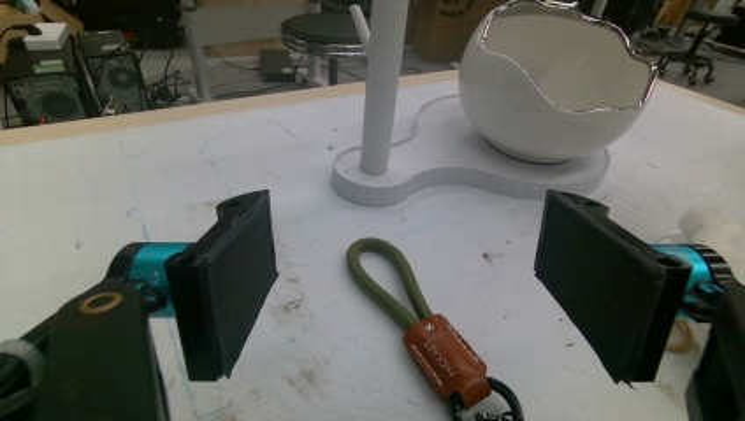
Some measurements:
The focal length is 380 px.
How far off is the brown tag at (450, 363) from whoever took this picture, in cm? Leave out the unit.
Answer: 16.1
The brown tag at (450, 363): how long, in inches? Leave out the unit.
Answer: 1.6
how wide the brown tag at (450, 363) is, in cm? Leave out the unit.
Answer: 2.3
